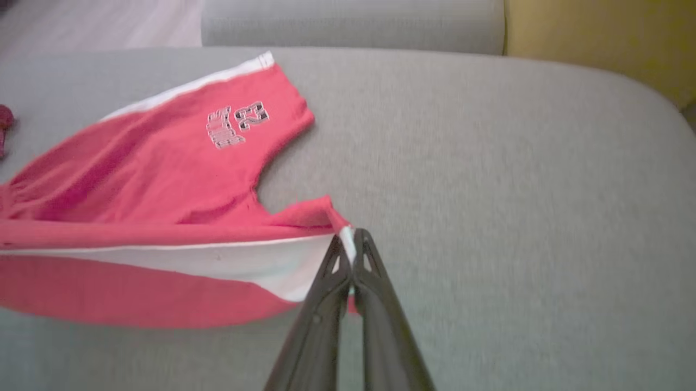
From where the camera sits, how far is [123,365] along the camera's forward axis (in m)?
0.205

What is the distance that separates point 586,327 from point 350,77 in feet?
1.076

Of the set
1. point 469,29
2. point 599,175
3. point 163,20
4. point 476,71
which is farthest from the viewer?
point 163,20

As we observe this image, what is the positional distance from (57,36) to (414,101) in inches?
71.40

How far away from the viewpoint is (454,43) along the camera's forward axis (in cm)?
43.5

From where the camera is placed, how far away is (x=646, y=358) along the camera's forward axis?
18.6 centimetres

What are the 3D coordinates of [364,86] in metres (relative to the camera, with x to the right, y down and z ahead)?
(0.017, -0.152, 0.308)

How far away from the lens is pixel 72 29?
3.793 ft

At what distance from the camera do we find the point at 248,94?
305 millimetres

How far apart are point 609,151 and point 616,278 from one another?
0.439 ft

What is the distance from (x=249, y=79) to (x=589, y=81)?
0.409 meters

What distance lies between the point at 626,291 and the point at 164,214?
1.258ft

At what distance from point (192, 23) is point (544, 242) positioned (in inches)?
56.76

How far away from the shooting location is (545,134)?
26.7 centimetres

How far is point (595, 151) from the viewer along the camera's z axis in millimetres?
257

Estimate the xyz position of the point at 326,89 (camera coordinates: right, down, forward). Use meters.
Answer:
(-0.026, -0.147, 0.306)

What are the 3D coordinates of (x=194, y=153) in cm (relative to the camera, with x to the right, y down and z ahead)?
(-15.2, -6.4, 26.3)

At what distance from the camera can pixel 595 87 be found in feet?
1.011

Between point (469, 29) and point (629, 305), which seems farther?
point (469, 29)

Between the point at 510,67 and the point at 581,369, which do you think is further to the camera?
the point at 510,67

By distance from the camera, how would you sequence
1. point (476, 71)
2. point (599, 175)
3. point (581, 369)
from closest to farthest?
point (581, 369), point (599, 175), point (476, 71)

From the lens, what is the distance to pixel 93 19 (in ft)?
3.869
